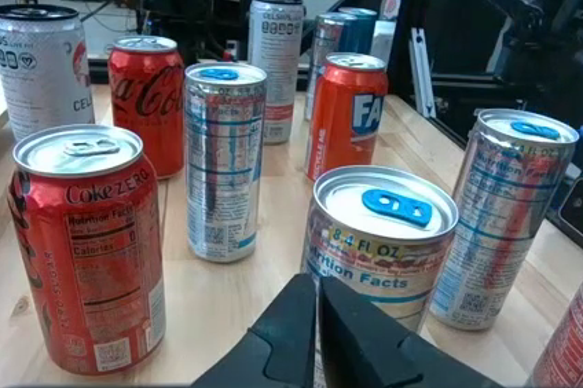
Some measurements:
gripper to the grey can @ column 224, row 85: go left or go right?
left

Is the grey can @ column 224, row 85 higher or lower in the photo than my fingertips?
In the photo, the grey can @ column 224, row 85 appears higher than the fingertips.

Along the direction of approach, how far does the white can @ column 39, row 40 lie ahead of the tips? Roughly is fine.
20 cm ahead.

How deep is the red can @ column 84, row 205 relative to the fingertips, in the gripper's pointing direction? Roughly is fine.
Still 8 cm.

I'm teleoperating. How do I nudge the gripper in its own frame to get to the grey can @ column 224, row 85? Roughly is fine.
Move 4 cm left, 4 cm up and 18 cm forward.

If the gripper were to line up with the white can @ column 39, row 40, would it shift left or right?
It's left for the white can @ column 39, row 40.

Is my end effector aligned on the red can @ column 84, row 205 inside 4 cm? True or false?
False

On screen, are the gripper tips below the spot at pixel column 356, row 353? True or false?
False.

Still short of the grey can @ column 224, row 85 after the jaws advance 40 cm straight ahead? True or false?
False

